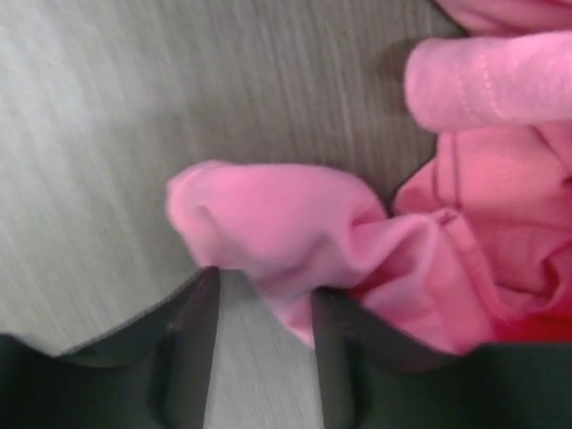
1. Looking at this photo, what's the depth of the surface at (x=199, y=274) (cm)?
13.4 cm.
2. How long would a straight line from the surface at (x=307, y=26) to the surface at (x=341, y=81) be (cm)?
2.2 cm.
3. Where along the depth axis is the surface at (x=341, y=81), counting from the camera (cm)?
14.7 cm.
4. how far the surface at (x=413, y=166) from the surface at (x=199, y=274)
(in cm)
9.2 cm.
